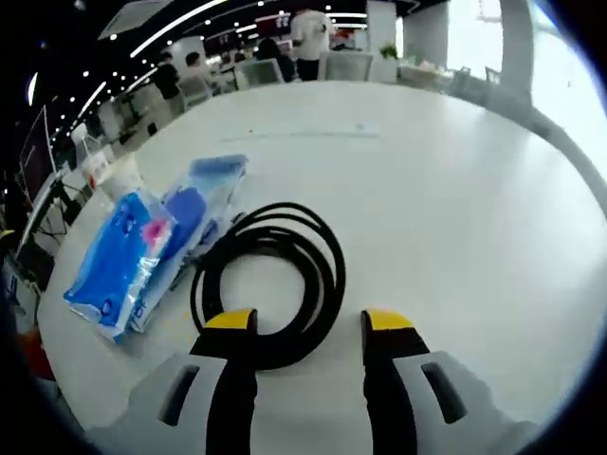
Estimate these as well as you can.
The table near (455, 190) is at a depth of 18.6 cm.
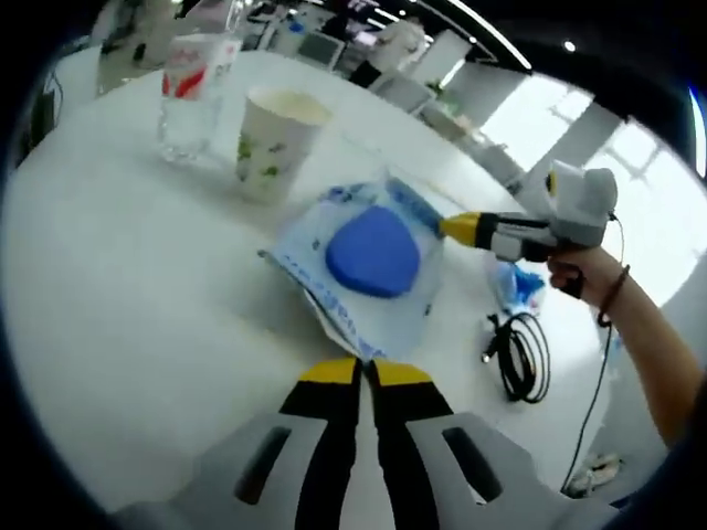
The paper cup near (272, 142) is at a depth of 12.8 cm.
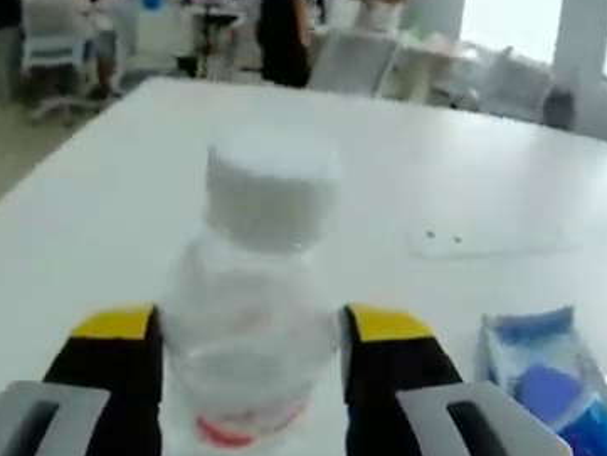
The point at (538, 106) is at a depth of 203.7 cm.
